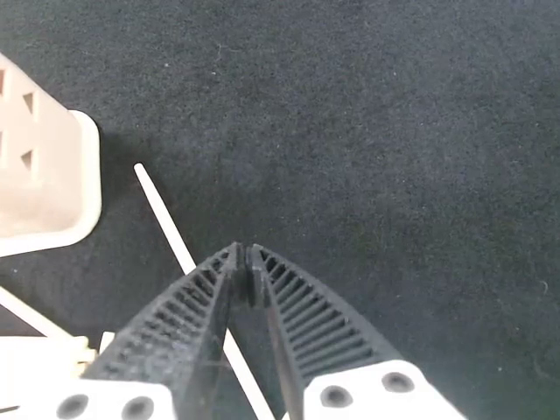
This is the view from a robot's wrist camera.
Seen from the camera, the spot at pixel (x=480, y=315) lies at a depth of 6.2 inches.
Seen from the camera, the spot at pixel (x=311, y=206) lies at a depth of 7.0 inches.
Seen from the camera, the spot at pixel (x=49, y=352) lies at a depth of 7.0 inches.
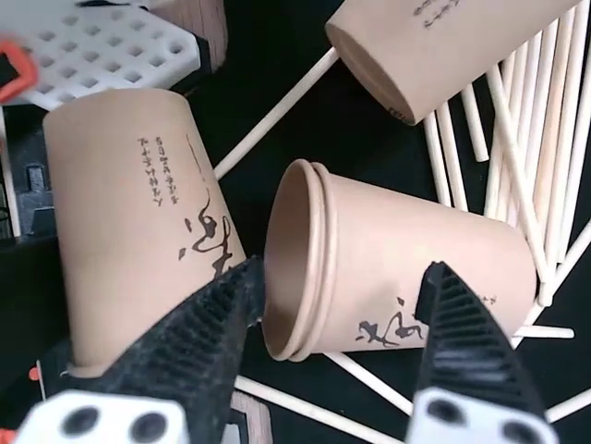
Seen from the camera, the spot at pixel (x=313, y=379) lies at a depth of 7.9 inches.
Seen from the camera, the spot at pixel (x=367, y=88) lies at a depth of 7.0 inches.
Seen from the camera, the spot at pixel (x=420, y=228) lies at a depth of 6.1 inches.
